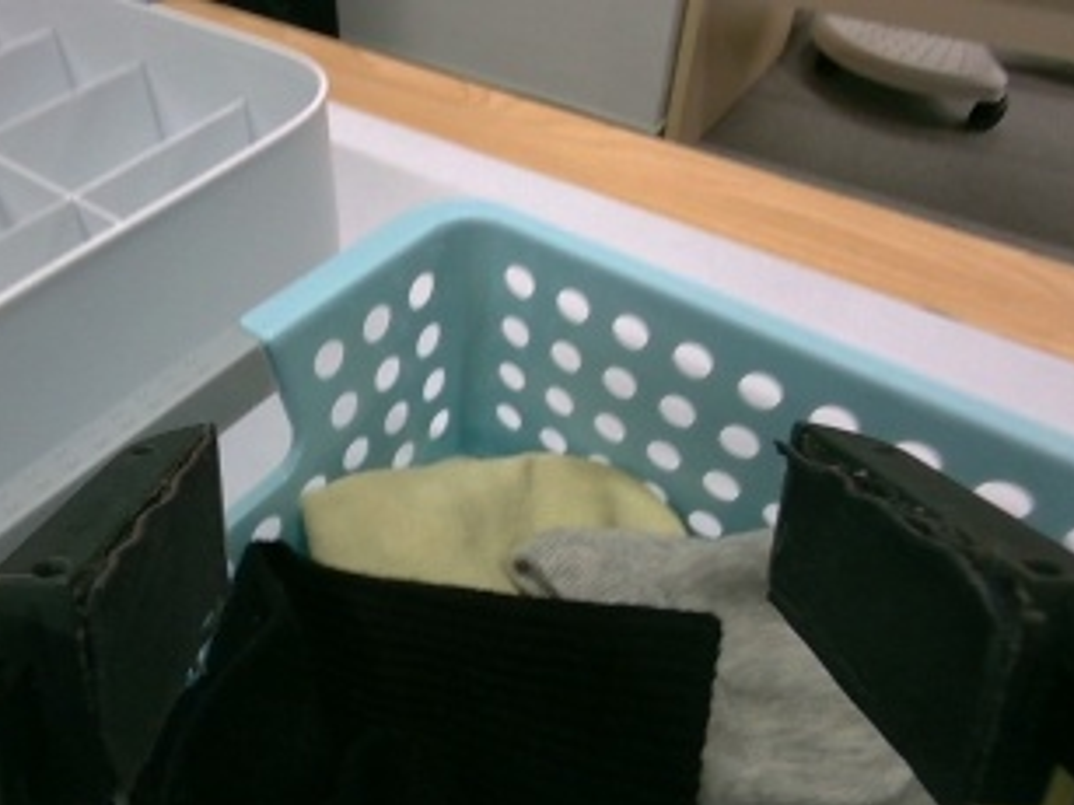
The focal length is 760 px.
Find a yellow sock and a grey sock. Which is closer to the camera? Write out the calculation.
Yellow sock: pixel (467, 509), depth ≈ 18.5 cm
Grey sock: pixel (764, 698), depth ≈ 15.0 cm
Compare the depths: 15.0 < 18.5
Answer: grey sock
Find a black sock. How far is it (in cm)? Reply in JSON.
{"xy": [467, 698], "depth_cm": 14.5}
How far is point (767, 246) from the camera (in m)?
0.329
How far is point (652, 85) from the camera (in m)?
1.339
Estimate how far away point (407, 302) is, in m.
0.179
